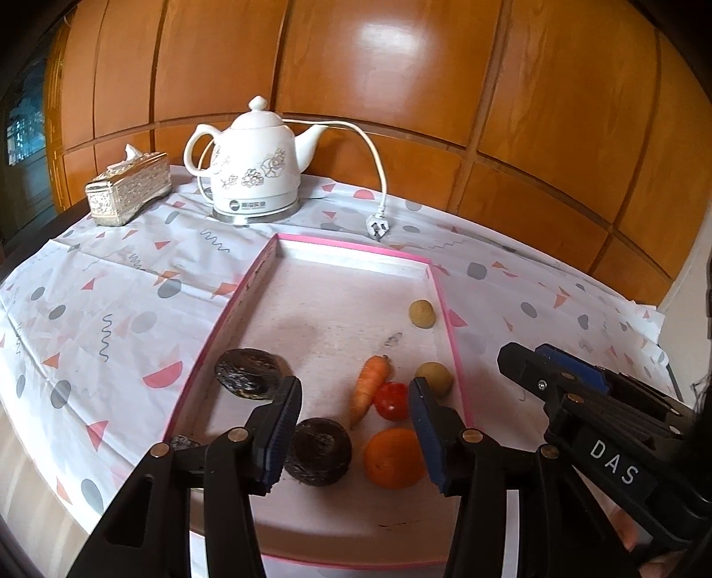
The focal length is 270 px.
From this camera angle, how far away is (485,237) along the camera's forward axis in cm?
46.9

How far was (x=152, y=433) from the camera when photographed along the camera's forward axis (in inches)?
5.56

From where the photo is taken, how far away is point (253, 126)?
31.2 centimetres

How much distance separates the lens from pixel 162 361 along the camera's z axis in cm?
18.8

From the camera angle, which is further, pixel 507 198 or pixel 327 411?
pixel 507 198

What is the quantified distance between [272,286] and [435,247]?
26.8cm

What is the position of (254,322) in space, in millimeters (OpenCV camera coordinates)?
(-89, 11, 236)

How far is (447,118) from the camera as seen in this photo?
0.371m

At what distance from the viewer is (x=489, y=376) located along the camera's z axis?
23.7cm

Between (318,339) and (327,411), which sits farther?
(318,339)

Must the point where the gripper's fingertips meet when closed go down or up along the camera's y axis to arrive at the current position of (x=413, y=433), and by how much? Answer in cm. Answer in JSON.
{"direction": "down", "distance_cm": 4.0}

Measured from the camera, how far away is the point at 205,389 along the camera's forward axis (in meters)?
0.173

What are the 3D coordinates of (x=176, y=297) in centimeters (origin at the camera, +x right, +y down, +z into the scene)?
(-18.6, -1.3, 24.5)

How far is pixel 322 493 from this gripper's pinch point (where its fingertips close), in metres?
0.081

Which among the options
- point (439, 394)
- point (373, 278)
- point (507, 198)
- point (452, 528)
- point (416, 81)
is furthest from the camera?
point (507, 198)

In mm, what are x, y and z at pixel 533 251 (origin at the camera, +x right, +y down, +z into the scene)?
(370, -119, 462)

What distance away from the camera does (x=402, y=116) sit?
0.388 m

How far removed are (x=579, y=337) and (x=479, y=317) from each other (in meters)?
0.213

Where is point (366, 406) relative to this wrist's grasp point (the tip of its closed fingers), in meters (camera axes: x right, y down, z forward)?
(0.010, 0.033, 0.052)

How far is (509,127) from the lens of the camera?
13.62 inches

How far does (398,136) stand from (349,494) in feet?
1.695

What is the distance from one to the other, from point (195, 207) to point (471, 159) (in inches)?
20.14

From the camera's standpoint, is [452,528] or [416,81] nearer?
[452,528]

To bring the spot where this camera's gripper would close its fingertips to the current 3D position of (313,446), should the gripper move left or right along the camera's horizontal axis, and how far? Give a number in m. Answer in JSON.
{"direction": "left", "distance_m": 0.022}

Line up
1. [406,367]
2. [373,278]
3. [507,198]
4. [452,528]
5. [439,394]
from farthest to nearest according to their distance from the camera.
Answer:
[507,198] > [373,278] > [406,367] > [439,394] > [452,528]

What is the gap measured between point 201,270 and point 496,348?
1.144 feet

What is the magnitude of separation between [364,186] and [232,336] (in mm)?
400
